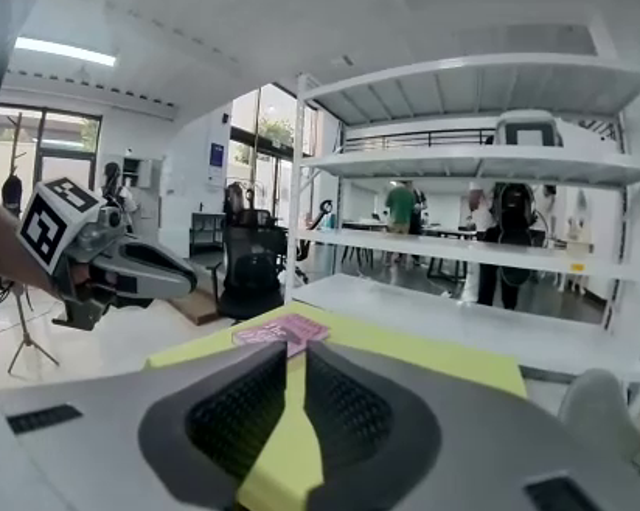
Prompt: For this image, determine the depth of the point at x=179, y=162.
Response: 11.9 ft

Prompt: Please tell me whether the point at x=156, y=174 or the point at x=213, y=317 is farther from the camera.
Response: The point at x=156, y=174

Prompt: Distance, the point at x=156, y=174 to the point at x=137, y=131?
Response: 3.1 ft

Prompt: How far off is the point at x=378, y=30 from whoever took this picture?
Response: 4.6 ft

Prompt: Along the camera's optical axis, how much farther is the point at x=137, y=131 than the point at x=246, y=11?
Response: 5.1 ft

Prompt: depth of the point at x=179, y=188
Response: 11.2 ft

